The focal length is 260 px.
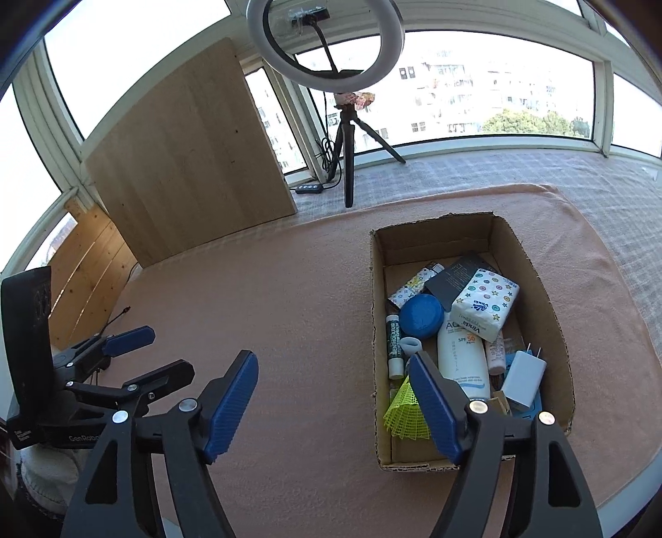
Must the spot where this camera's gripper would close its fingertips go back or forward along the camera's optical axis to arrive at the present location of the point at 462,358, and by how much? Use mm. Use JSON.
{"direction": "forward", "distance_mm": 73}

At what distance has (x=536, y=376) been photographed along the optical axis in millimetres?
161

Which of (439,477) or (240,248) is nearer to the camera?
(439,477)

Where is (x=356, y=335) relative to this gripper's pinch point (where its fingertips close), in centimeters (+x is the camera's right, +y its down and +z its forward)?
(2.8, 2.0, 16.6)

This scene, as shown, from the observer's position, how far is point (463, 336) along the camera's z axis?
21.9 centimetres

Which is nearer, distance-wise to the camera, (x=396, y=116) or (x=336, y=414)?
(x=336, y=414)

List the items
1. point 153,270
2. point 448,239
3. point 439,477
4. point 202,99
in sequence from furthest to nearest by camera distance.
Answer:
point 153,270, point 202,99, point 448,239, point 439,477

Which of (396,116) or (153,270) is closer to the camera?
(396,116)

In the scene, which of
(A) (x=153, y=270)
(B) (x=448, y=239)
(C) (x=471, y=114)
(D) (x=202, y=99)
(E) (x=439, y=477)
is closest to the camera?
(E) (x=439, y=477)

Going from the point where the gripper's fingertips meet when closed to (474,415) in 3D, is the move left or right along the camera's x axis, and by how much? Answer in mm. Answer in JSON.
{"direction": "right", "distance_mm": 44}

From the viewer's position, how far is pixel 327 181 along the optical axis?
55.3cm

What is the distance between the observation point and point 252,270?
43.4 centimetres

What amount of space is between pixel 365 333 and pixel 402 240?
0.12 m

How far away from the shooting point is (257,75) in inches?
16.05

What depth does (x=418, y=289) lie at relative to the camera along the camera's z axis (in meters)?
0.28

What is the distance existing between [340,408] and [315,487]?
0.09 metres

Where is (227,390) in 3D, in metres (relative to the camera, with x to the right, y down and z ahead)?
(-0.037, 0.036, 0.079)

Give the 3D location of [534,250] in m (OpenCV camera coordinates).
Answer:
(0.286, -0.051, 0.275)

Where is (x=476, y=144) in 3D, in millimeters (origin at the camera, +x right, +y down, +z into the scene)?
(345, -341, 472)

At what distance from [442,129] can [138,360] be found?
84.9 cm

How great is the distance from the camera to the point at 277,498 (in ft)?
0.64

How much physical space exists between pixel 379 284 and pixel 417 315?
55mm

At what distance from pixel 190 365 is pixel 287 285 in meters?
0.23

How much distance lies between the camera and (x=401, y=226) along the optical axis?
0.29m

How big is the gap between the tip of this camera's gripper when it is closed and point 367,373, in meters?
0.15

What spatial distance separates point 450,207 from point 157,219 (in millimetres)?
663

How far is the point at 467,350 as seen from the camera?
0.21 m
